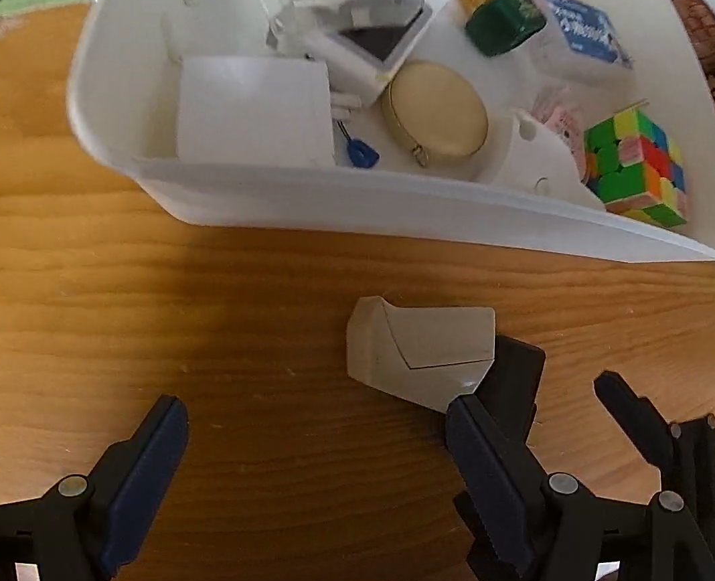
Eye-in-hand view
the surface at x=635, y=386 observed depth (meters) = 0.234
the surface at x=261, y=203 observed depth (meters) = 0.113
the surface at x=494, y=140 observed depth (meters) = 0.171
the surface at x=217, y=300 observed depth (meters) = 0.150
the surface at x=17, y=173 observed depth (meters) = 0.123
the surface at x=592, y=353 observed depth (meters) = 0.217
